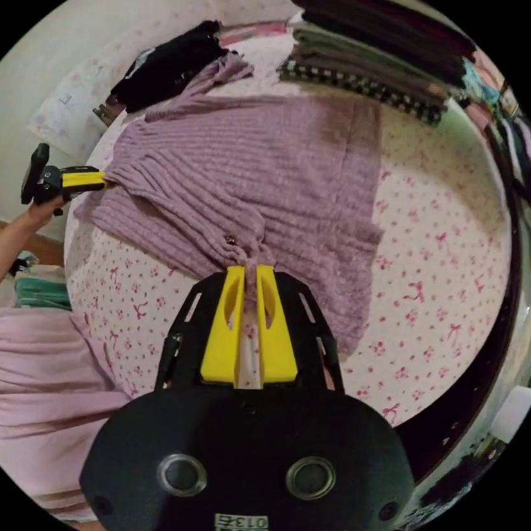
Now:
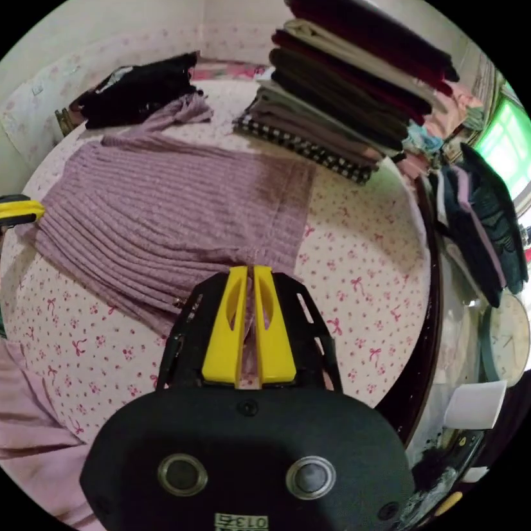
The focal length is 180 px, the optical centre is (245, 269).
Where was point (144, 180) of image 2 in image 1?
[195, 142]
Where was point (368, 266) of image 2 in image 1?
[453, 221]
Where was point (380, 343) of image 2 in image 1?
[461, 318]
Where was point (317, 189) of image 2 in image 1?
[387, 129]
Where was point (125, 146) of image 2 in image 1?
[170, 116]
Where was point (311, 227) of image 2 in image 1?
[387, 171]
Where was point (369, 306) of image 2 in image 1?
[454, 271]
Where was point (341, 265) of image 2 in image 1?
[424, 216]
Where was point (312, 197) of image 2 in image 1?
[382, 137]
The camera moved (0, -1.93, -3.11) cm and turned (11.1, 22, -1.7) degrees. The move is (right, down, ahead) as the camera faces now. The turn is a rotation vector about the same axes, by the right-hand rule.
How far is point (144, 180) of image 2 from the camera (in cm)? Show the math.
In image 1: (195, 142)
Lens distortion: too large to triangulate
Depth: about 34.2 cm
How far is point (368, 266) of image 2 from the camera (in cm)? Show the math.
In image 1: (453, 221)
Lens distortion: too large to triangulate
Depth: about 31.8 cm
